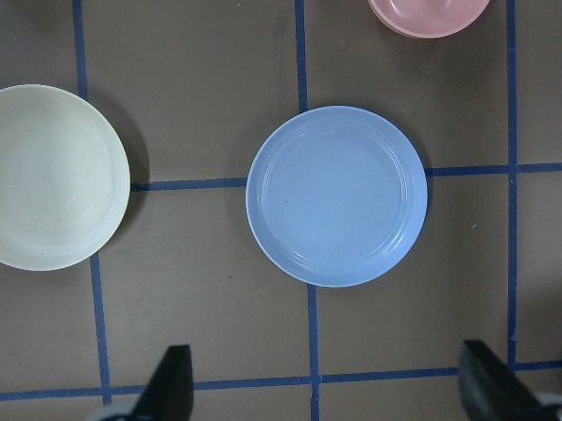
Operator: With x growing to the right, is centre_x minus the pink plate at (430,3)'s x greater than zero?
Robot: No
Operator: Where should a robot be, right or left of the pink plate at (430,3), to push it away from the side edge of the picture it's nearest?
Robot: Right
